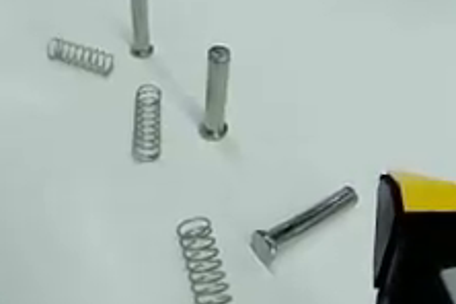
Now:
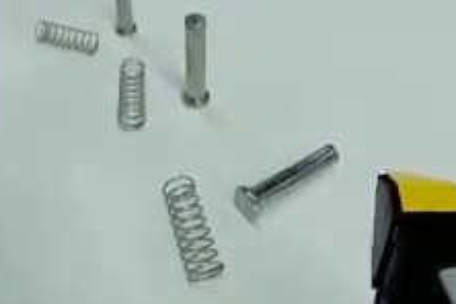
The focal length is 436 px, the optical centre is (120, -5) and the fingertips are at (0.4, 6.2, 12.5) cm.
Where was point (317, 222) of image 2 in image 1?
[333, 267]
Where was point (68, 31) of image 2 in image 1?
[82, 50]
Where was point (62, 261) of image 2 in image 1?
[70, 298]
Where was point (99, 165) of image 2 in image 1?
[111, 198]
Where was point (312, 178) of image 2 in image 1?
[330, 222]
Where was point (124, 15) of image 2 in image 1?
[140, 36]
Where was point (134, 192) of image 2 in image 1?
[146, 228]
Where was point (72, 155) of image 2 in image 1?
[83, 186]
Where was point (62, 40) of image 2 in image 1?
[75, 59]
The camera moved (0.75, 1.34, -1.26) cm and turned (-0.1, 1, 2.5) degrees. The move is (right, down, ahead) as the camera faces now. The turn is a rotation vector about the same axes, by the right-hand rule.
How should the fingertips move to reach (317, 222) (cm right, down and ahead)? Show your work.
Same point in image 1: (333, 267)
Lens distortion: too large to triangulate
Depth by eye ~ 16.6 cm
Right of the camera ~ 9.1 cm
Down from the camera ~ 10.5 cm
Offset = (right, down, depth) - fingertips = (9.1, 10.5, 16.6) - (0.4, 6.2, 12.5) = (8.7, 4.3, 4.1) cm
Between the fingers? no
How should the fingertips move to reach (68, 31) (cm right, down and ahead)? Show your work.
Same point in image 1: (82, 50)
Lens distortion: small
Without the rotation = (82, 50) rotated by (0.1, -1, -2.5) degrees = (77, 51)
Parallax in y = 51 - 31 = 20 px
Pixels from centre = 51 - (-5) = 56 px
Depth = (focal length * move down - pixels from centre * move ahead) / parallax = (436 * 1.34 - 56 * (-1.26)) / 20 = (584.24 - (-70.56)) / 20 = 654.8 / 20 = 32.7 cm
Right of the camera = (x - centre x) * depth / focal length = (68 - 120) * 32.7 / 436 = -3.9 cm
Down from the camera = (y - centre y) * depth / focal length = (31 - (-5)) * 32.7 / 436 = 2.7 cm
Offset = (right, down, depth) - fingertips = (-3.9, 2.7, 32.7) - (0.4, 6.2, 12.5) = (-4.3, -3.5, 20.2) cm
Between the fingers? no
